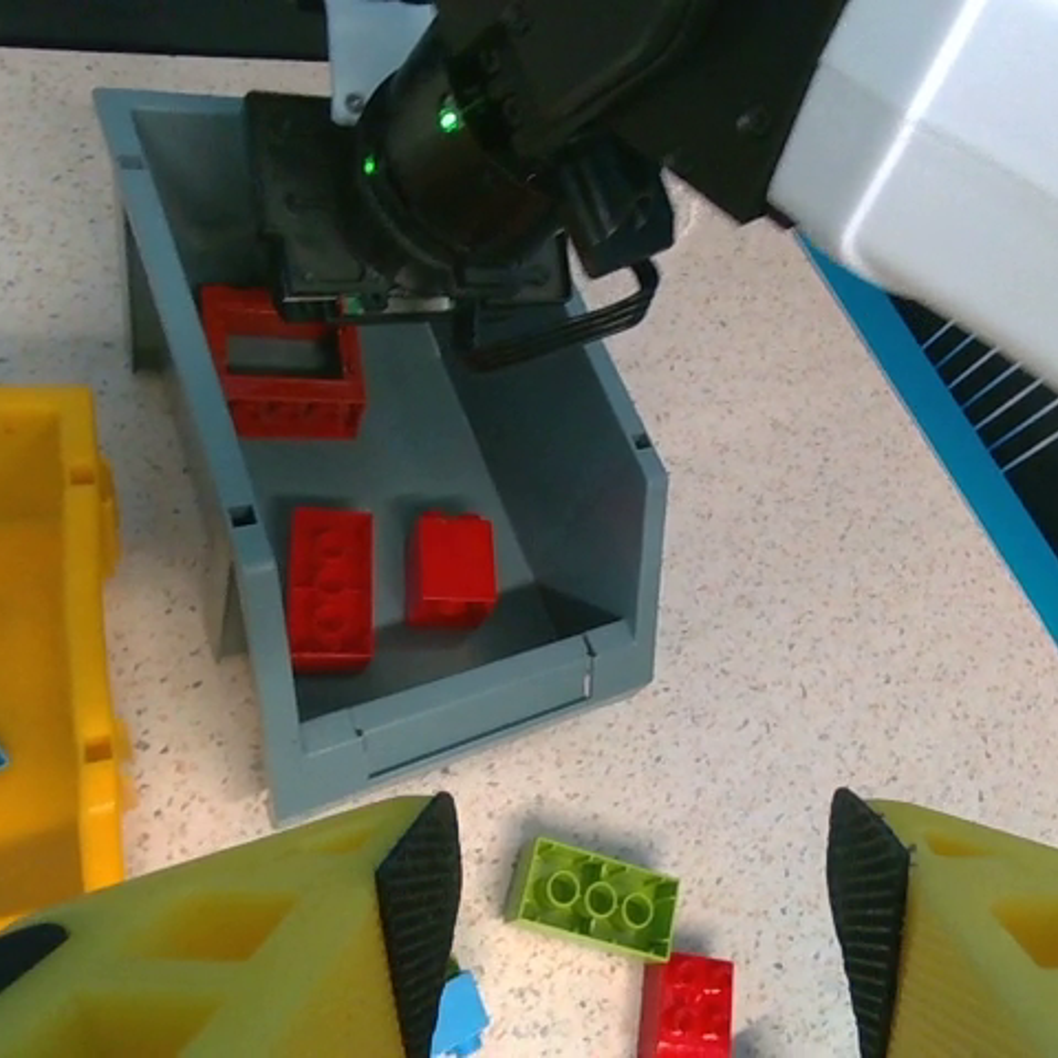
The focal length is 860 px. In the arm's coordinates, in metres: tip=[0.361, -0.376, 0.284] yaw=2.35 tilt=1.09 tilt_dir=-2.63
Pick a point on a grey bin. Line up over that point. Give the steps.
Grey bin: at (633, 530)
Going straight down, the gripper lands at: (309, 985)
Offset right in the image ≈ 0.076 m
Offset up in the image ≈ 0.154 m
Image right, in the arm's axes = (cos(yaw), sin(yaw)) = (cos(2.35), sin(2.35)) = (-0.703, 0.711)
Image up, in the arm's axes = (-sin(yaw), cos(yaw)) = (-0.711, -0.703)
Move = offset right × image right + offset up × image up = 0.076 × (-0.703, 0.711) + 0.154 × (-0.711, -0.703) = (-0.163, -0.054) m
Goal = tip + move = (0.361, -0.376) + (-0.163, -0.054) = (0.198, -0.430) m
Distance to move = √((-0.163)² + (-0.054)²) = 0.172 m
Lined up before moving (within 0.02 m)? 0.172 ≥ 0.02, so no
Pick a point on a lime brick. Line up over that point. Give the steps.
Lime brick: at (591, 898)
Going straight down, the gripper lands at: (309, 985)
Offset right in the image ≈ 0.098 m
Offset up in the image ≈ 0.034 m
Image right, in the arm's axes = (cos(yaw), sin(yaw)) = (cos(2.35), sin(2.35)) = (-0.703, 0.711)
Image up, in the arm's axes = (-sin(yaw), cos(yaw)) = (-0.711, -0.703)
Move = offset right × image right + offset up × image up = 0.098 × (-0.703, 0.711) + 0.034 × (-0.711, -0.703) = (-0.093, 0.046) m
Goal = tip + move = (0.361, -0.376) + (-0.093, 0.046) = (0.268, -0.330) m
Distance to move = √((-0.093)² + 0.046²) = 0.104 m
Lined up before moving (within 0.02 m)? 0.104 ≥ 0.02, so no
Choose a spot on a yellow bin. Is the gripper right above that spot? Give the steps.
Yellow bin: at (20, 618)
Going straight down, the gripper lands at: (309, 985)
Offset right in the image ≈ -0.125 m
Offset up in the image ≈ 0.114 m
Image right, in the arm's axes = (cos(yaw), sin(yaw)) = (cos(2.35), sin(2.35)) = (-0.703, 0.711)
Image up, in the arm's axes = (-sin(yaw), cos(yaw)) = (-0.711, -0.703)
Move = offset right × image right + offset up × image up = -0.125 × (-0.703, 0.711) + 0.114 × (-0.711, -0.703) = (0.007, -0.169) m
Goal = tip + move = (0.361, -0.376) + (0.007, -0.169) = (0.368, -0.545) m
Distance to move = √(0.007² + (-0.169)²) = 0.169 m
Lined up (within 0.02 m)? 0.169 ≥ 0.02, so no
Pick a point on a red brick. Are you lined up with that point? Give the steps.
Red brick: at (684, 1015)
Going straight down, the gripper lands at: (309, 985)
Offset right in the image ≈ 0.137 m
Offset up in the image ≈ -0.006 m
Image right, in the arm's axes = (cos(yaw), sin(yaw)) = (cos(2.35), sin(2.35)) = (-0.703, 0.711)
Image up, in the arm's axes = (-sin(yaw), cos(yaw)) = (-0.711, -0.703)
Move = offset right × image right + offset up × image up = 0.137 × (-0.703, 0.711) + (-0.006) × (-0.711, -0.703) = (-0.092, 0.102) m
Goal = tip + move = (0.361, -0.376) + (-0.092, 0.102) = (0.269, -0.274) m
Distance to move = √((-0.092)² + 0.102²) = 0.137 m
Lined up (within 0.02 m)? 0.137 ≥ 0.02, so no
